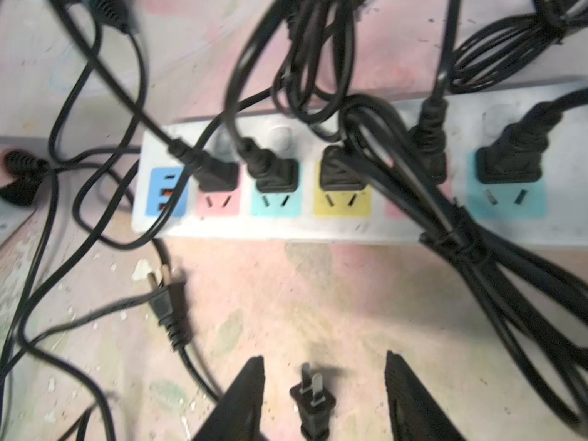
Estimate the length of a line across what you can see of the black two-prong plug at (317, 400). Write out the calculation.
True span ≈ 2.2 cm
Edges: (297, 407), (333, 396)
Span in pixels = √((333 - 297)² + (407 - 396)²) = 38 px
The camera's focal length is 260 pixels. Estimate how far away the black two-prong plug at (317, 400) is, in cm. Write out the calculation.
Depth = focal length · true span / span in pixels = 260 · 2.2 / 38 = 15.1 cm
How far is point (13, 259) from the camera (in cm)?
26.2
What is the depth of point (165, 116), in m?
0.24
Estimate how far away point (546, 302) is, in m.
0.14
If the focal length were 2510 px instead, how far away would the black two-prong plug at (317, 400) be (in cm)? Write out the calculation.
Depth = focal length · true span / span in pixels = 2510 · 2.2 / 38 = 145.3 cm
